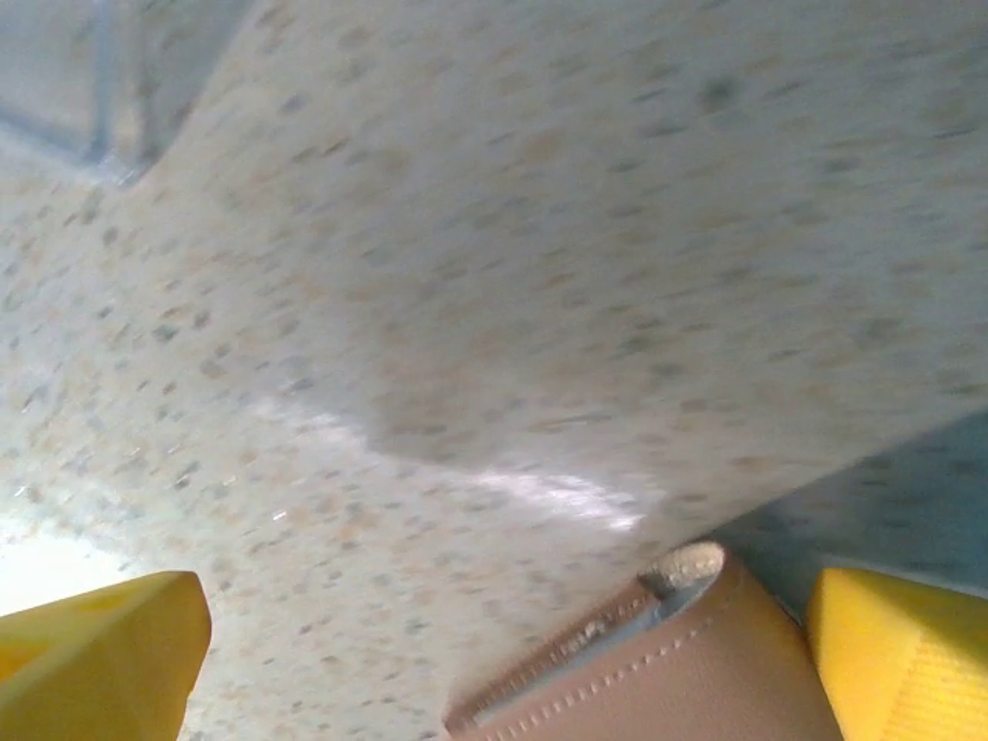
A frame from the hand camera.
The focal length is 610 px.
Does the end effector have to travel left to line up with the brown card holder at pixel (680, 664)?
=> no
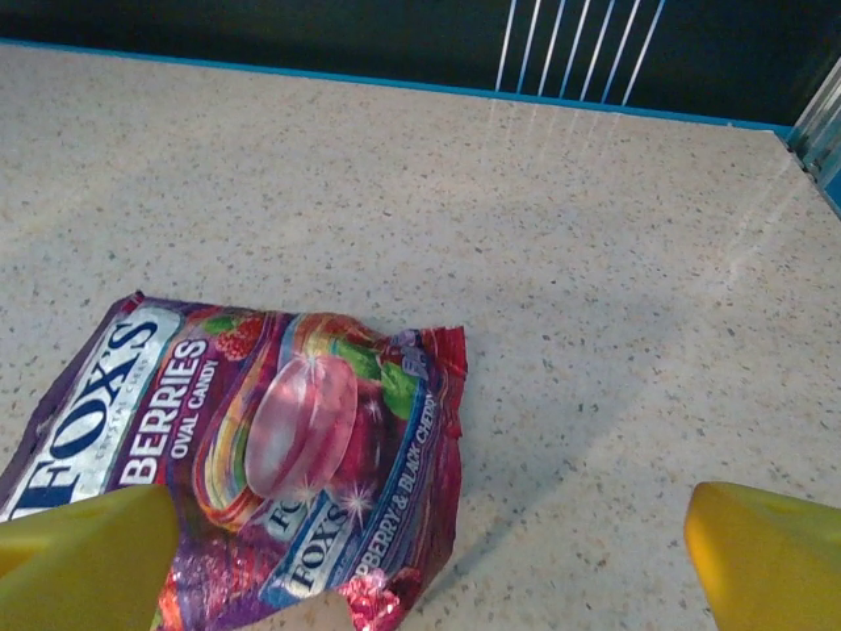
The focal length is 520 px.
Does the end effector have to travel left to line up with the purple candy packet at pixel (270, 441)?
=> yes
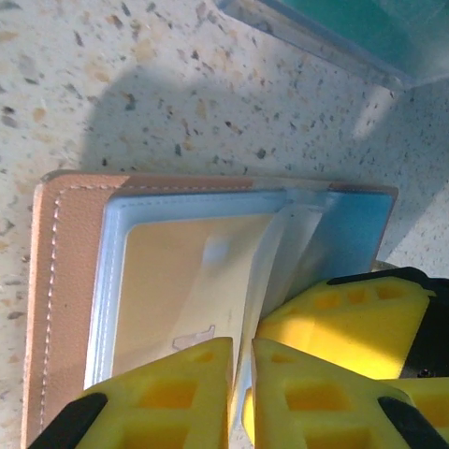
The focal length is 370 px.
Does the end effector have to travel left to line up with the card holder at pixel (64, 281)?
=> yes
